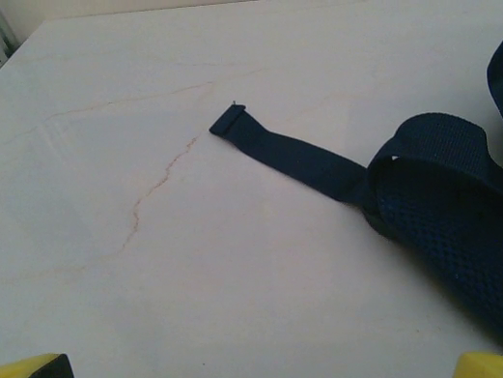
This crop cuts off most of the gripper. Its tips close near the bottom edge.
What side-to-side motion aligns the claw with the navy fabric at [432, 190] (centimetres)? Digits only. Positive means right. 7.2
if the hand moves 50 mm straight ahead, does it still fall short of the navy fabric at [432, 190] yep
